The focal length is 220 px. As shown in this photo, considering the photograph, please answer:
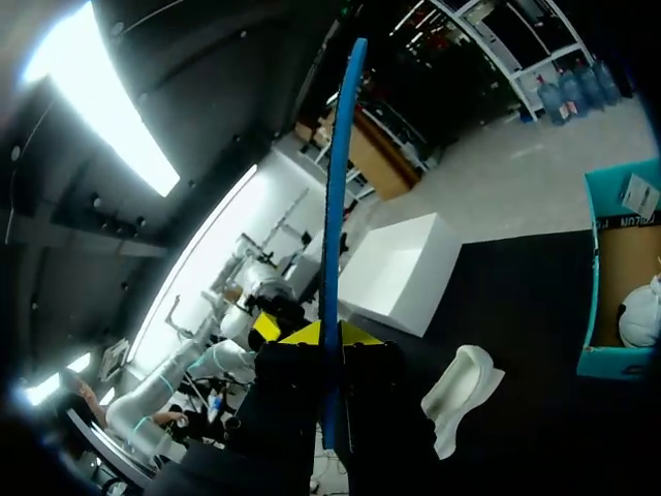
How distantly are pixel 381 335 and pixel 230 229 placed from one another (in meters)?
4.673

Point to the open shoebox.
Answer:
(620, 269)

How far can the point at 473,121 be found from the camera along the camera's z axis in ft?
8.802

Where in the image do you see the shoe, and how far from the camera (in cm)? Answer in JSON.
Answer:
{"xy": [464, 397], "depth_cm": 23.7}

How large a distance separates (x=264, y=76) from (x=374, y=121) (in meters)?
2.296

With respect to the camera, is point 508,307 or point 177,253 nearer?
point 508,307

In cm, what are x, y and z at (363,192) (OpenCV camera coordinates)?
(74.4, -123.8, 518.2)

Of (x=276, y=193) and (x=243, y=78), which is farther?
(x=276, y=193)

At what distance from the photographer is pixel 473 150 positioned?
2.278 metres

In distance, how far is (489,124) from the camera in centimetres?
220.8

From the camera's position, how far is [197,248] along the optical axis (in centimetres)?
427.9

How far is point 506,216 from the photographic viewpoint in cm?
131.5

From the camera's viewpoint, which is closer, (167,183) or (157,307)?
(167,183)

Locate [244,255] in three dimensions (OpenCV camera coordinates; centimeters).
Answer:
(-68.0, 9.2, 159.7)

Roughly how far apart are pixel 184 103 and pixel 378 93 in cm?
285.3

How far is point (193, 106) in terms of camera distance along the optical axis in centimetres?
226.8

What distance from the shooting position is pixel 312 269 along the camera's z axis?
1.805m

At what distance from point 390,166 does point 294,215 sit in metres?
2.658

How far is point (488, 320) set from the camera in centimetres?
35.9
